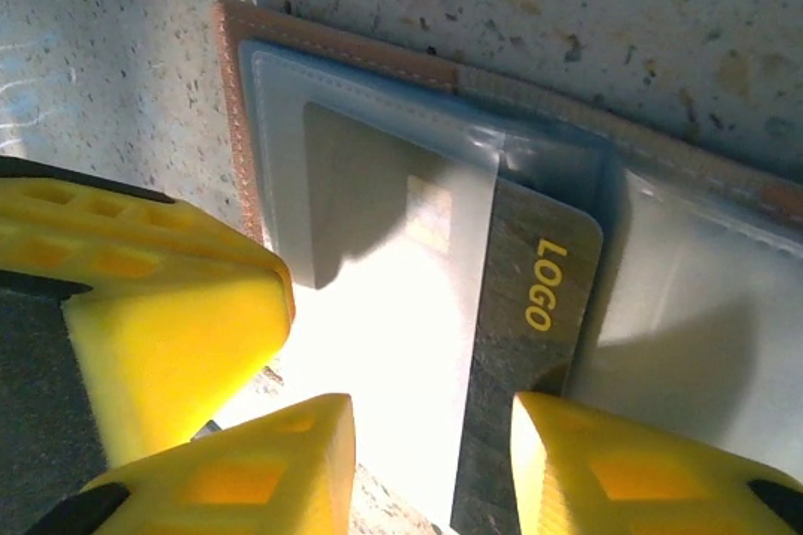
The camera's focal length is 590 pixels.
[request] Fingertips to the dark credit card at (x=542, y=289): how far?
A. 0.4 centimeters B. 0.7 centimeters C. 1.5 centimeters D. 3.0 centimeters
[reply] D. 3.0 centimeters
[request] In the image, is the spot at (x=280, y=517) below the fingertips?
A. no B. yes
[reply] B. yes
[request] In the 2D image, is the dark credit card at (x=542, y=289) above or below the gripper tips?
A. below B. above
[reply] B. above
